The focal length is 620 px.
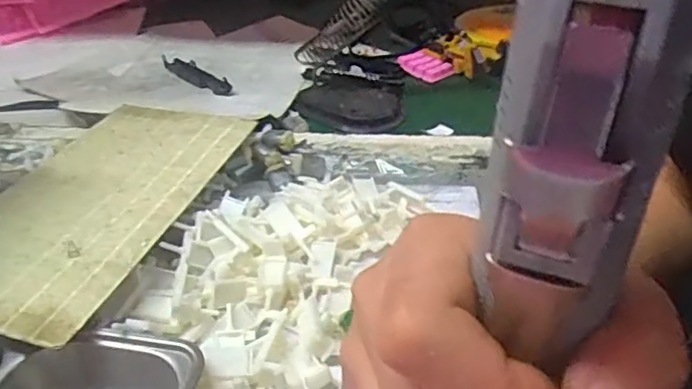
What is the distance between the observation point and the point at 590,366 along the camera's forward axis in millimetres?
134

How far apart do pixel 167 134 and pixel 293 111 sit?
15.3 centimetres

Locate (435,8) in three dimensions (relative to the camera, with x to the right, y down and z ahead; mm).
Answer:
(130, -272, 916)

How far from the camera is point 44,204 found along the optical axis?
0.437m

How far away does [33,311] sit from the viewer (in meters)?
0.352

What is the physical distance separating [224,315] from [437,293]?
0.275 meters

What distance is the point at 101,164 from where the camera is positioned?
0.486 metres

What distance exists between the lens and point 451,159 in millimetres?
556

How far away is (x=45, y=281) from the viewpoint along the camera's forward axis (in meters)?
0.373

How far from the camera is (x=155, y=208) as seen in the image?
1.448ft

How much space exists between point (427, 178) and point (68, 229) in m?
0.288

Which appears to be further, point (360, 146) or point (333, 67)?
point (333, 67)

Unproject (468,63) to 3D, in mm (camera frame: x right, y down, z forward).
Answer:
(140, -150, 719)

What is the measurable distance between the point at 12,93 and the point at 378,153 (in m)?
0.415

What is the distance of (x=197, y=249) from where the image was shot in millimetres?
430

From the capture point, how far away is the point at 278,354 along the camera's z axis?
381mm

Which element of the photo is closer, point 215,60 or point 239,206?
point 239,206

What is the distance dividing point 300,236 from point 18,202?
0.666ft

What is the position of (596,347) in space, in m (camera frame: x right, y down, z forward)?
(0.055, 0.033, 0.136)

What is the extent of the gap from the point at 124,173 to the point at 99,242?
0.284 ft

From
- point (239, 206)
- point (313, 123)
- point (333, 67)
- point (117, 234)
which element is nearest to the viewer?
point (117, 234)

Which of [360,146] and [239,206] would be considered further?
[360,146]

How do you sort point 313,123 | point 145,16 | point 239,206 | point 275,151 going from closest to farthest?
1. point 239,206
2. point 275,151
3. point 313,123
4. point 145,16
